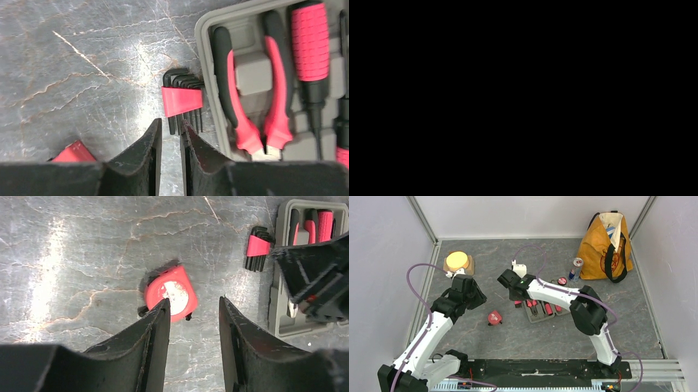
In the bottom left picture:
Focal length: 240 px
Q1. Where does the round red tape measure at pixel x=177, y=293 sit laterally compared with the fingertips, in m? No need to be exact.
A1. Looks like 0.02 meters left.

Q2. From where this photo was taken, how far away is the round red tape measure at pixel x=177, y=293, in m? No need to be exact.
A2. Its depth is about 0.28 meters.

